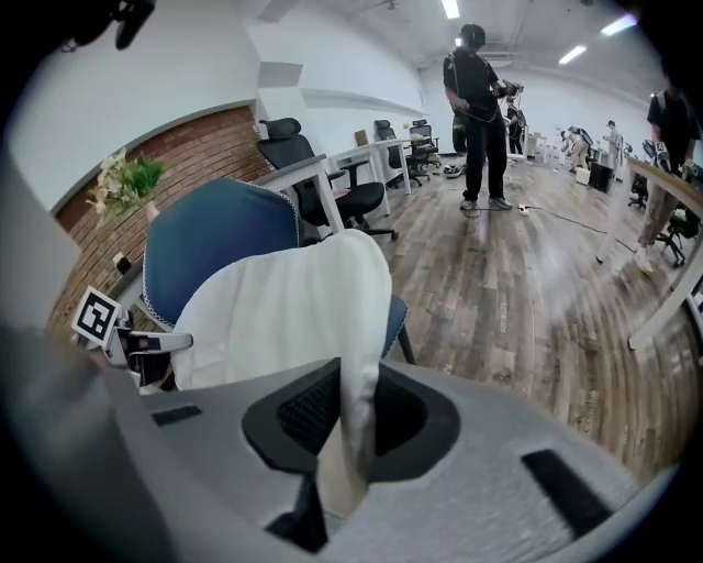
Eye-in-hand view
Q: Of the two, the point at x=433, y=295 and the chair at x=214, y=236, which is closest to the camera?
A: Looks like the chair at x=214, y=236.
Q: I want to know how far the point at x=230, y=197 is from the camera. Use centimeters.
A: It's roughly 38.6 centimeters from the lens.
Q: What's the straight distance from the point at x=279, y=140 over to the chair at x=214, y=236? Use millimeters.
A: Best guess: 1018 millimeters.
